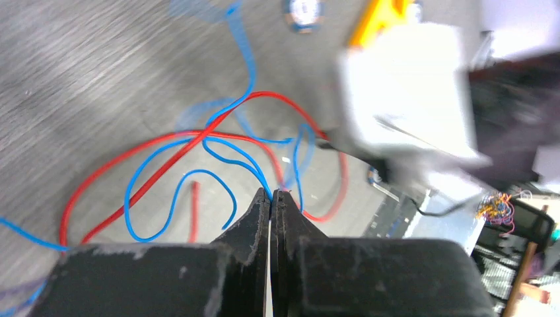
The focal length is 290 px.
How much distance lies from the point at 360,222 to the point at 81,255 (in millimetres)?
374

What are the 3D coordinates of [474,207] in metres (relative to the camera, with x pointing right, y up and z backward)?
(0.521, -0.128, -0.758)

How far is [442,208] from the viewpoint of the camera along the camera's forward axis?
58.4 cm

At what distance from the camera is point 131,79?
166 millimetres

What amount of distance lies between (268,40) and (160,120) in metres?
0.105

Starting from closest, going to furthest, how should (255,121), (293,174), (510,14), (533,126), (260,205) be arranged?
(260,205), (533,126), (255,121), (293,174), (510,14)

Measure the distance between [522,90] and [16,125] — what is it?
25.4cm

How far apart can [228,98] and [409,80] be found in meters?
0.137

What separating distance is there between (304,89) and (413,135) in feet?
0.553

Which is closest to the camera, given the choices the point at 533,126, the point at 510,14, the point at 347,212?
the point at 533,126

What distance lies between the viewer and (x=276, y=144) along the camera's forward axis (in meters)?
0.251

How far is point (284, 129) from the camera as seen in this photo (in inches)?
10.00

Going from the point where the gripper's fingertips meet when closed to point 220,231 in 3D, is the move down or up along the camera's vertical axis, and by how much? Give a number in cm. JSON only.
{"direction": "down", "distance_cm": 4.0}

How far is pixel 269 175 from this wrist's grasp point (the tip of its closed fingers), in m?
0.103

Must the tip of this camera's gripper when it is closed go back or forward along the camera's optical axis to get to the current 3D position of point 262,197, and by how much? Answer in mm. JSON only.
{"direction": "back", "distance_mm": 23}

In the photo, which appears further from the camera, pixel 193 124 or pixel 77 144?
pixel 193 124

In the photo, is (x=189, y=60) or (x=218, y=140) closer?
(x=189, y=60)

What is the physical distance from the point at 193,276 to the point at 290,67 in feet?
0.761

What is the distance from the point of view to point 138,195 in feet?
0.597

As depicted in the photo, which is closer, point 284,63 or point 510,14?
point 284,63

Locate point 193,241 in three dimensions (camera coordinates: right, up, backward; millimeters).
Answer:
(-65, -62, -216)

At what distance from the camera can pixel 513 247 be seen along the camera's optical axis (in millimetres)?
2574

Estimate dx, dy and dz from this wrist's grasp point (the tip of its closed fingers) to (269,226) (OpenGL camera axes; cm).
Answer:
(0.0, -0.4, 5.4)

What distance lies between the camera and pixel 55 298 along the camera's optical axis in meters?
0.030

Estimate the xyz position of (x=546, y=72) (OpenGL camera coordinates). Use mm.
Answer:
(135, 44, -143)

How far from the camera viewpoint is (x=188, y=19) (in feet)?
0.590

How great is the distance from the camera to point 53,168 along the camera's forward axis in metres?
0.150
